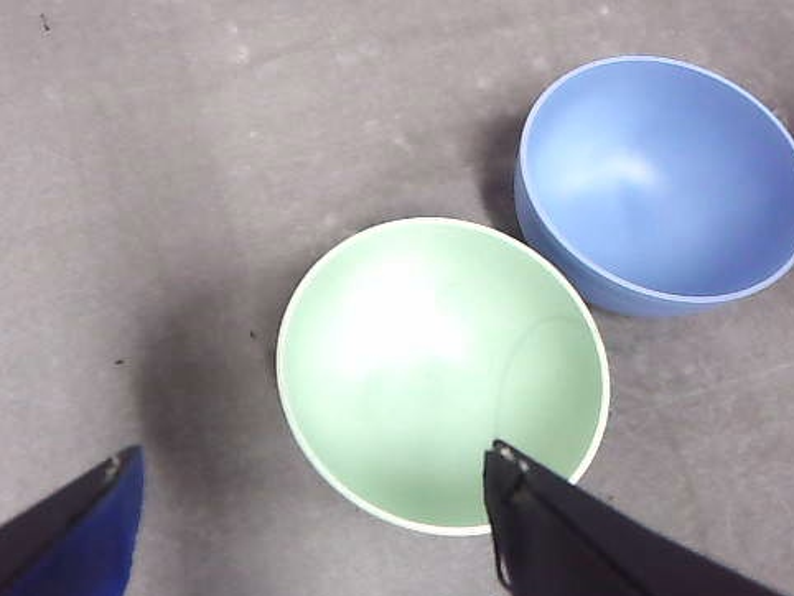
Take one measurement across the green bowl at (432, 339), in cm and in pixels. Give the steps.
Actual size ≈ 14.9 cm
Edges: (303, 452), (575, 293)
Size in pixels = √((575 − 303)² + (452 − 293)²) = 315 px
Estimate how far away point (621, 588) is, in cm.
8.6
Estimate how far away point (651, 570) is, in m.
0.087
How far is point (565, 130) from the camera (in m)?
0.438
